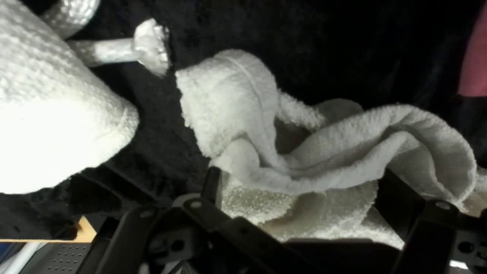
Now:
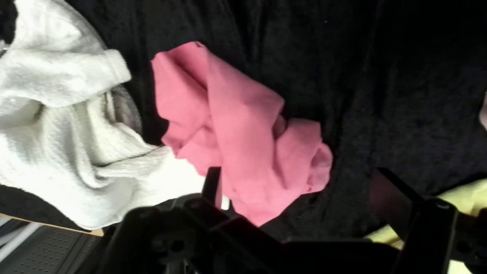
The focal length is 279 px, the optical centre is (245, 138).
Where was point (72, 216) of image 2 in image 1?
out of view
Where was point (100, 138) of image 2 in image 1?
out of view
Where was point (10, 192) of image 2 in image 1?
out of view
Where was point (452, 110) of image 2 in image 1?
out of view
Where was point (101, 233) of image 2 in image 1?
[94, 240]
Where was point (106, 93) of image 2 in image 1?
out of view
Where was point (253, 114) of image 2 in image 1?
out of view
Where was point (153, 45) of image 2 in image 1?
out of view
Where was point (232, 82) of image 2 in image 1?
out of view
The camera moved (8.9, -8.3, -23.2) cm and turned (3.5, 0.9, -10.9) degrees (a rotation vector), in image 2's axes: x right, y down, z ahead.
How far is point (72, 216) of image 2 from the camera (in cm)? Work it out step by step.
In image 1: out of view, so can't triangulate
Depth ≈ 34.8 cm
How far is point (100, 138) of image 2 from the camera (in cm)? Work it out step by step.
In image 1: out of view, so can't triangulate
Depth ≈ 28.9 cm
